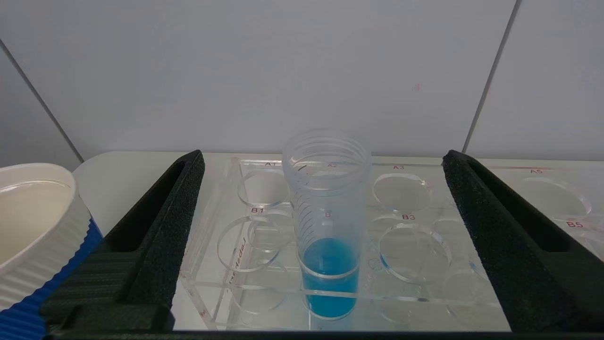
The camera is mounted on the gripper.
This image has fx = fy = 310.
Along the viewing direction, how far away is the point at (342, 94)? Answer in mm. 265 mm
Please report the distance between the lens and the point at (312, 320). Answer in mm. 189 mm
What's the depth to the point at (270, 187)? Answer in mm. 283 mm
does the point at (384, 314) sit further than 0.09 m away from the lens yes
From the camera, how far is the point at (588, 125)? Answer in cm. 26.6 cm
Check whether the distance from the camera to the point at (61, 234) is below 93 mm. no
